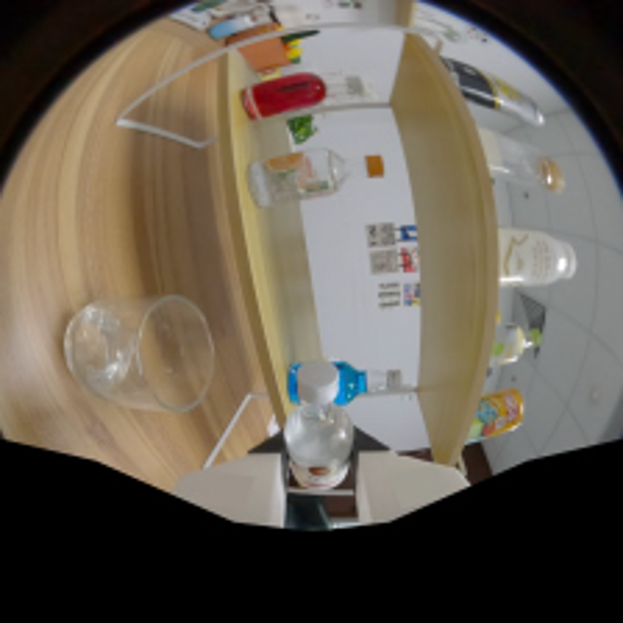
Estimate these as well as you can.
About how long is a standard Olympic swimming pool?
An Olympic swimming pool is 50 metres long.
As seen in the photo, which lies farther from the camera: the surface at [390, 279] or the shelf located at [265, 265]?
The surface at [390, 279]
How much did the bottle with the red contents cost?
I can't tell from a photo.
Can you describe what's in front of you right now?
I see a wood-grain surface with an empty clear container on it, next to a light wooden shelf unit holding several bottles and other packages. A clear bottle with a white cap is between my gripper's jaws. The view is a sideways fisheye one, with ceiling panels showing on the right.
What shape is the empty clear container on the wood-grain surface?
It is roughly cylindrical, with a round open rim.
Give me the depth of the surface at [340, 287]. (Unit: m) A rough figure will do.
2.03 m
